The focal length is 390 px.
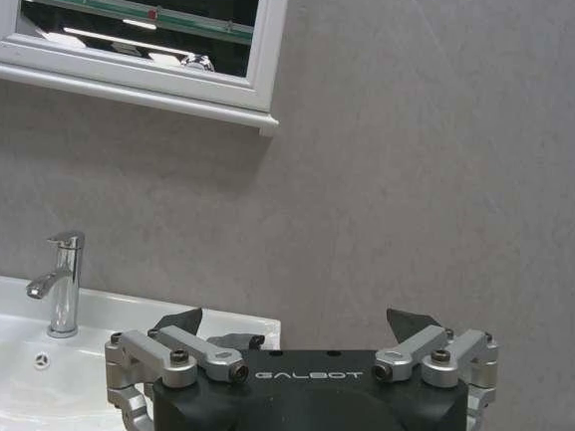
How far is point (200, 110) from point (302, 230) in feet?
0.980

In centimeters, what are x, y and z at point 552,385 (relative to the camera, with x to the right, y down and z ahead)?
(55.5, 35.7, 80.5)

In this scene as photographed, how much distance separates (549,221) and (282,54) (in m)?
0.627

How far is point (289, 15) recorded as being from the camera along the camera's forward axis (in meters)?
0.734

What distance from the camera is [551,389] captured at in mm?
805

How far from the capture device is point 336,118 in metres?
0.757

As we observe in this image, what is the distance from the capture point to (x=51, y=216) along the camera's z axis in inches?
28.38

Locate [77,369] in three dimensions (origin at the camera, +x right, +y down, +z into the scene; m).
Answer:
(-0.350, 0.257, 0.619)

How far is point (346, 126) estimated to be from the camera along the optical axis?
2.489 ft

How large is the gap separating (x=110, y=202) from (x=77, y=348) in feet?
0.886

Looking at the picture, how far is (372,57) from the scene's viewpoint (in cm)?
74.9

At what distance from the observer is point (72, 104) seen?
709 millimetres

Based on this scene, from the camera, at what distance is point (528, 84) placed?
76.6cm

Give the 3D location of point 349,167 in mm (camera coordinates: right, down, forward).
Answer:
(120, -93, 765)

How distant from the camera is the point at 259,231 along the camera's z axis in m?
0.765

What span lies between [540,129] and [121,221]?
33.10 inches

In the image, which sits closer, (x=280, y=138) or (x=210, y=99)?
(x=210, y=99)

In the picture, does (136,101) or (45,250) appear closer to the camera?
(136,101)

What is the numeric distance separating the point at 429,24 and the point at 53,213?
804 mm

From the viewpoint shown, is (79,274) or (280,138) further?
(280,138)

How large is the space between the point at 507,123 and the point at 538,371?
20.33 inches
